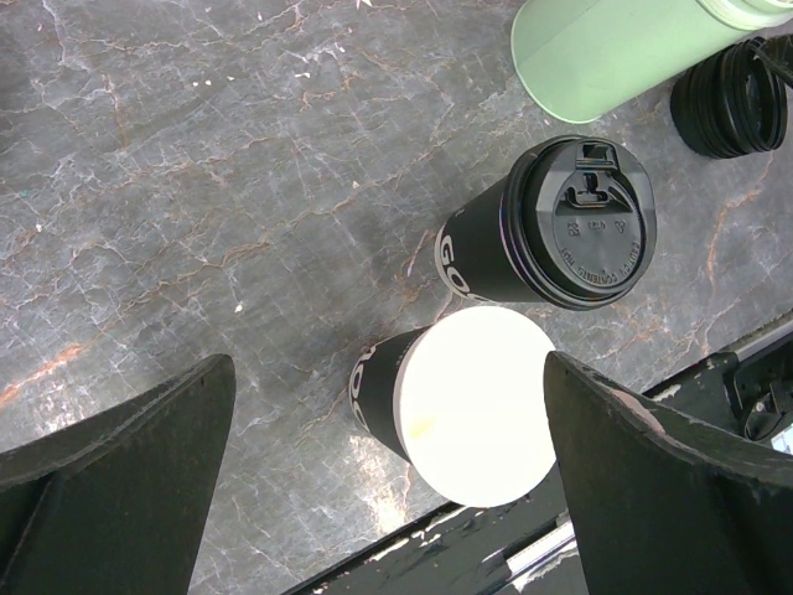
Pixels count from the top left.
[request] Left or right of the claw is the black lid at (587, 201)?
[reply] Right.
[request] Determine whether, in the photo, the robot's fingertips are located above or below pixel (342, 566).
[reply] Above.
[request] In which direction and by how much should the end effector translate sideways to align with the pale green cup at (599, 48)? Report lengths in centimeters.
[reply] 13.6 centimeters to the right.
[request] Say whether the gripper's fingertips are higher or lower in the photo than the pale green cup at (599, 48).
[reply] Lower.
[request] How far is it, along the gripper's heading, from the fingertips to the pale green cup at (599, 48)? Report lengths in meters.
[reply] 0.260 meters.
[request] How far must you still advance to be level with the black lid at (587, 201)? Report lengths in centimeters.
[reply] 12.3 centimeters.
